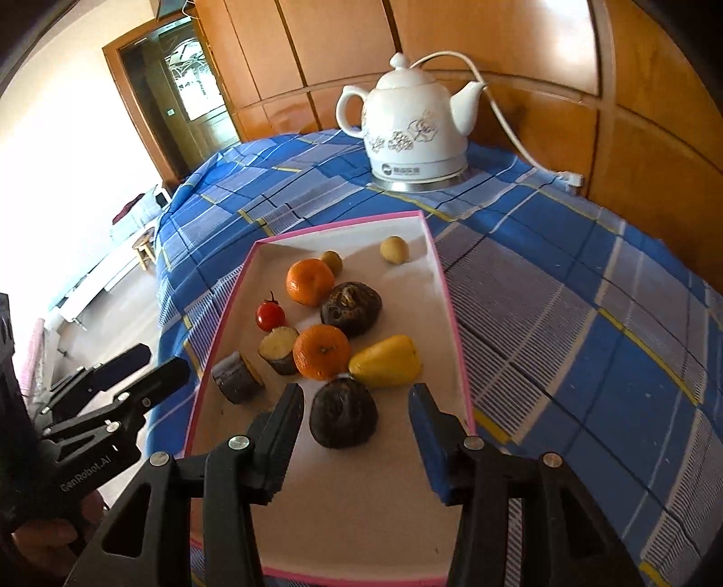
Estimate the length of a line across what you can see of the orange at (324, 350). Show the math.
Physical size ≈ 3.8 cm
Edges: (295, 363), (348, 341)
Size in the image = √((348 - 295)² + (363 - 341)²) = 57 px
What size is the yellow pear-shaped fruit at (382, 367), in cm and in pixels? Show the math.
Physical size ≈ 4.2 cm
Edges: (356, 378), (417, 353)
Size in the image = √((417 - 356)² + (378 - 353)²) = 66 px
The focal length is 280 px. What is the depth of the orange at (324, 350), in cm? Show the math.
Distance = focal length · physical size / size in the image = 280 · 3.8 / 57 = 18.7 cm
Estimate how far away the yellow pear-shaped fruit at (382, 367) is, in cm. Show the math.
Distance = focal length · physical size / size in the image = 280 · 4.2 / 66 = 17.8 cm
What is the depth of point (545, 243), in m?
0.237
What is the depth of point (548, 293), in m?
0.204
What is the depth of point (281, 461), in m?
0.074
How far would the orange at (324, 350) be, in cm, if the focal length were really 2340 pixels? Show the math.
Distance = focal length · physical size / size in the image = 2340 · 3.8 / 57 = 156.0 cm
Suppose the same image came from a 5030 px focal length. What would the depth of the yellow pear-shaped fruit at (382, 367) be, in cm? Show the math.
Distance = focal length · physical size / size in the image = 5030 · 4.2 / 66 = 320.1 cm
